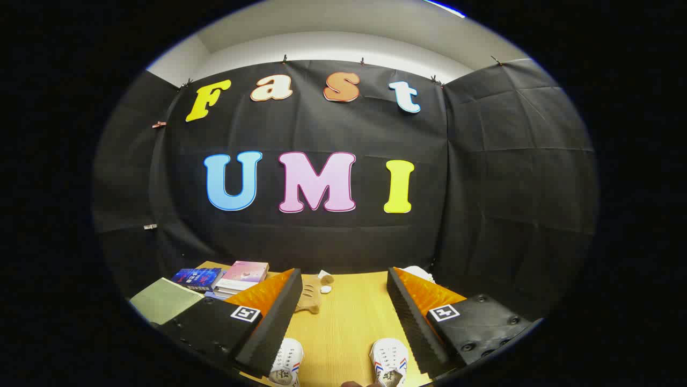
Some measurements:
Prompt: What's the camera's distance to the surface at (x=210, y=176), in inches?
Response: Approximately 27.6 in.

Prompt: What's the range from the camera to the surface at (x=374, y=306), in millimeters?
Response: Approximately 501 mm.

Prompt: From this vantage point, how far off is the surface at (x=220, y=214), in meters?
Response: Approximately 0.729 m.

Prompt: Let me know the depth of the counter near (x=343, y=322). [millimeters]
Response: Approximately 414 mm.

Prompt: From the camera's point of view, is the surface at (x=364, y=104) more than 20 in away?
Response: Yep.

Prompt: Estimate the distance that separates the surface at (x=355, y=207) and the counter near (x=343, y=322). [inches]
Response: Approximately 22.7 in.

